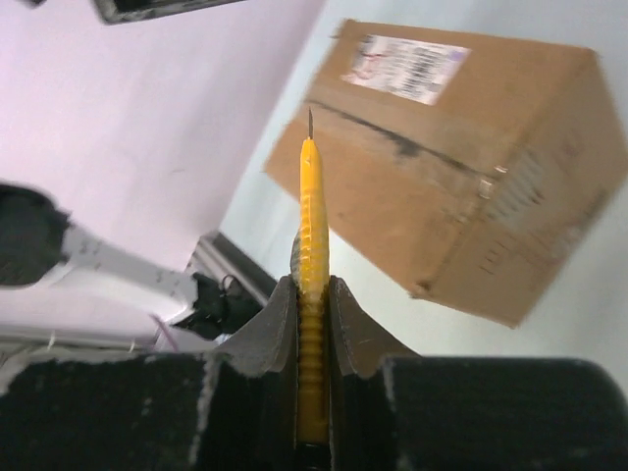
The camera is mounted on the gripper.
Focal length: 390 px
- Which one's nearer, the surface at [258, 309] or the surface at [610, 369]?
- the surface at [610, 369]
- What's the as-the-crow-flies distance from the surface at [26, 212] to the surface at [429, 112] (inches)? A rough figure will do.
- 16 in
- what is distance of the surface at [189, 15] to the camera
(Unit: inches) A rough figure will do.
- 29 in
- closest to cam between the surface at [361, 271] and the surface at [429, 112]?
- the surface at [429, 112]
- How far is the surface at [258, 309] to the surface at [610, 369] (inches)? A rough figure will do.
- 19 in
